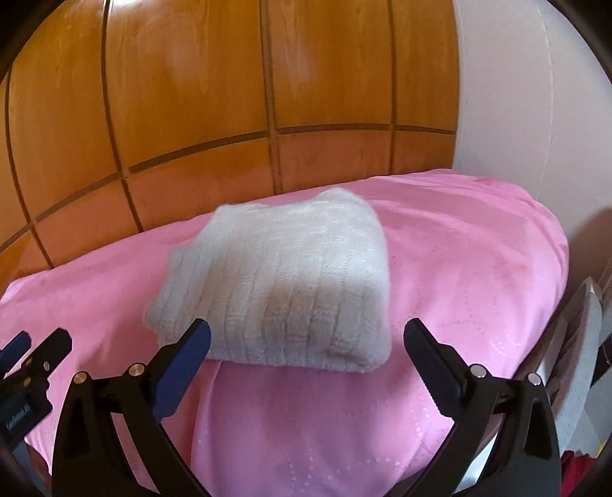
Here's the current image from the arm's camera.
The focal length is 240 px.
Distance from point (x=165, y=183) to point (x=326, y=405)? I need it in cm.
53.8cm

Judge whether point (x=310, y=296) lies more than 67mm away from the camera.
yes

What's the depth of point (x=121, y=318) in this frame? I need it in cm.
25.1cm

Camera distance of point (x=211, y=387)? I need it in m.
0.177m

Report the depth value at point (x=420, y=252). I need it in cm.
30.8cm

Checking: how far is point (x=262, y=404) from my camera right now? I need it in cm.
16.0cm

